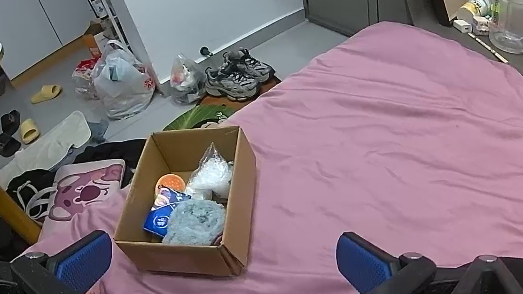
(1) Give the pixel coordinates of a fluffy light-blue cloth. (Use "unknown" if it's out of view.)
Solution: (196,220)
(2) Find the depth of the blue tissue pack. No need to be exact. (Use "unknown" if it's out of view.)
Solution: 491 millimetres
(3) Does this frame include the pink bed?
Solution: yes
